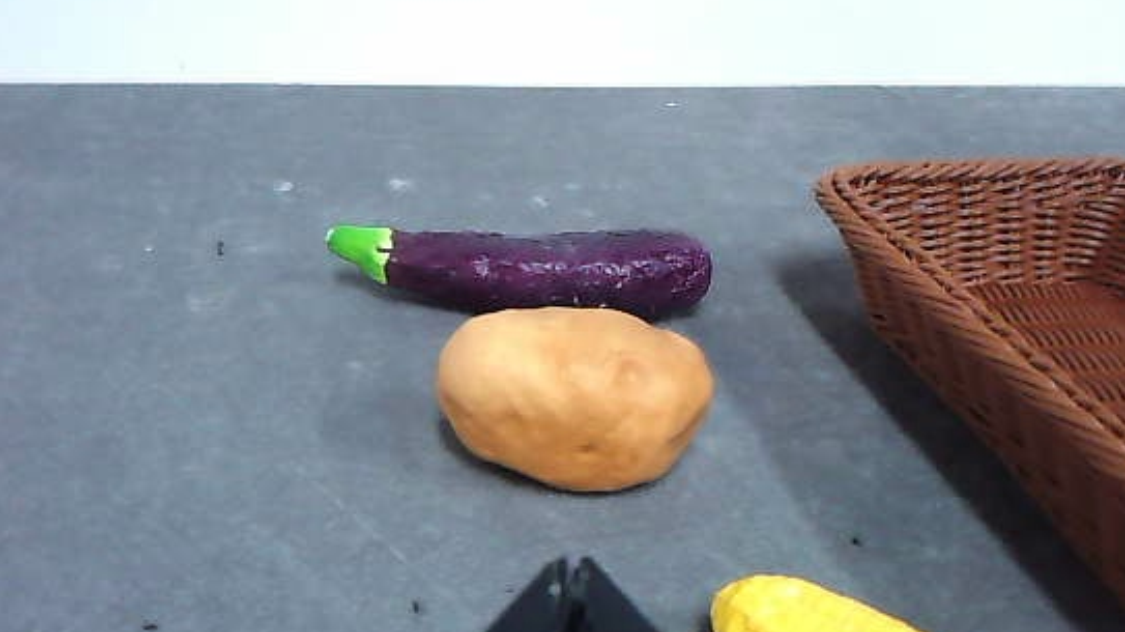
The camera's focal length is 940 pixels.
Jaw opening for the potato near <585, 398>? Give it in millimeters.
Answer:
Roughly 61 millimeters
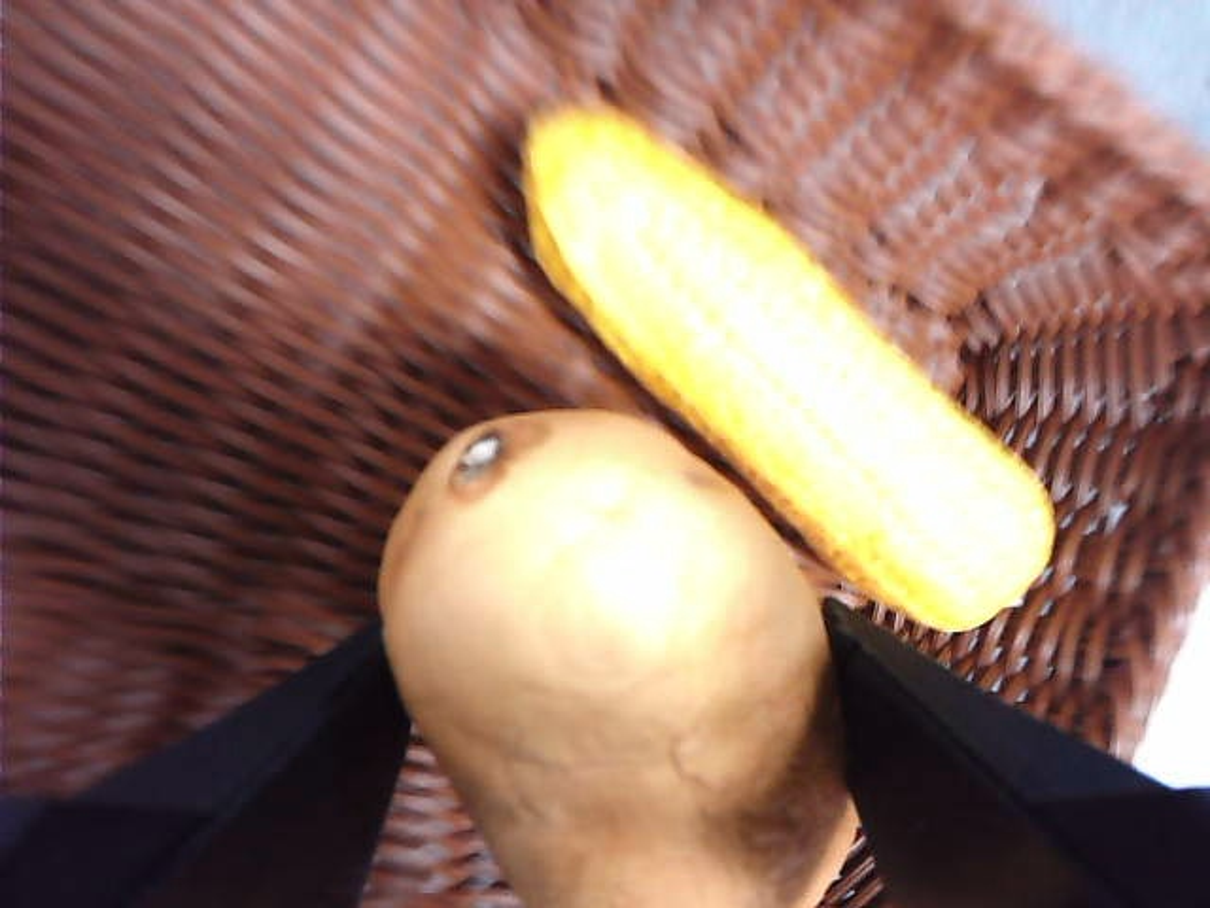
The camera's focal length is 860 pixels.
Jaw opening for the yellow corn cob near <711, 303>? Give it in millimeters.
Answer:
Roughly 40 millimeters
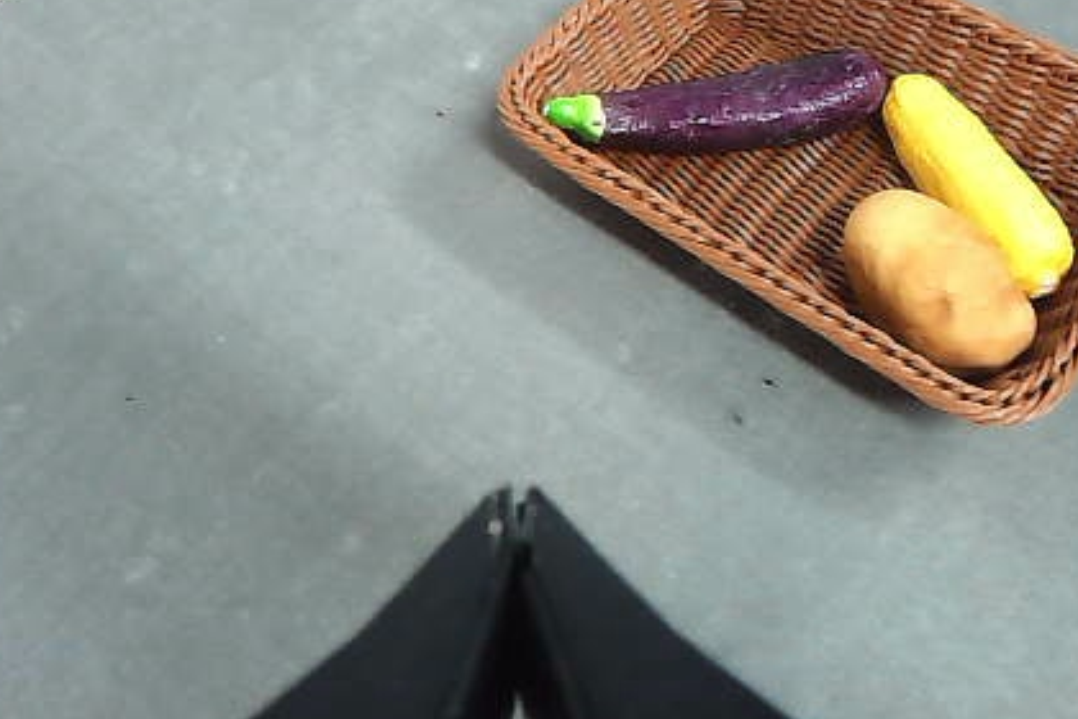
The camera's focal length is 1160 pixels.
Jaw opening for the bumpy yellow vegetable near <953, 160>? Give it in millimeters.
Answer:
Roughly 38 millimeters
